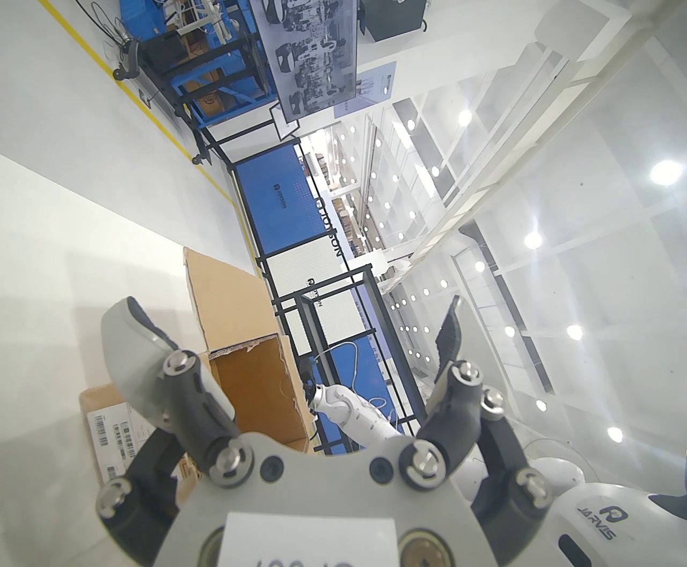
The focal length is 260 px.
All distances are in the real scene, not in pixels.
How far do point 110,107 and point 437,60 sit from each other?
384.3 centimetres

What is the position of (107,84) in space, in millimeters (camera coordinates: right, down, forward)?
(-1455, -1345, 1536)

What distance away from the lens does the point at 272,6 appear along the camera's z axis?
1692 millimetres

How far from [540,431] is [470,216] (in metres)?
4.541

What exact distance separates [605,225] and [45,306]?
20.351ft

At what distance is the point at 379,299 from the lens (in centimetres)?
111.8

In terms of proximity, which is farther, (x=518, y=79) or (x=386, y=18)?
(x=518, y=79)

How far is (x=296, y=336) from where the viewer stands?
3.327m

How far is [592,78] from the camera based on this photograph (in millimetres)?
3657

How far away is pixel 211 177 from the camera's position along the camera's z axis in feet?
9.659

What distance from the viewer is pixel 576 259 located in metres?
4.043

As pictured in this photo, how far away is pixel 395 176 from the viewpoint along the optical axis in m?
5.371

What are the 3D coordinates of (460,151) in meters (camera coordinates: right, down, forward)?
(2.351, -2.433, 4.466)

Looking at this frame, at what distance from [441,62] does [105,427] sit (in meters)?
4.757

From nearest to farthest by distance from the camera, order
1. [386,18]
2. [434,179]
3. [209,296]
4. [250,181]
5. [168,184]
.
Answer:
[209,296] → [168,184] → [386,18] → [250,181] → [434,179]

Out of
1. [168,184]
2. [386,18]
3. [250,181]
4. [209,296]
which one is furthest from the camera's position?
[250,181]

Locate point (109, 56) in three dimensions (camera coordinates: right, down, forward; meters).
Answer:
(-1.563, -1.658, 1.633)

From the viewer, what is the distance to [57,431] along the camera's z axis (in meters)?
0.227

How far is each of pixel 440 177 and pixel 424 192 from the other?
0.386 metres

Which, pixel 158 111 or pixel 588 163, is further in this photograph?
pixel 588 163

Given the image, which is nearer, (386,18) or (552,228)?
(386,18)

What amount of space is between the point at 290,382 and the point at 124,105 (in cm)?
230.0

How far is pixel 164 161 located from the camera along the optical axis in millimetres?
2003
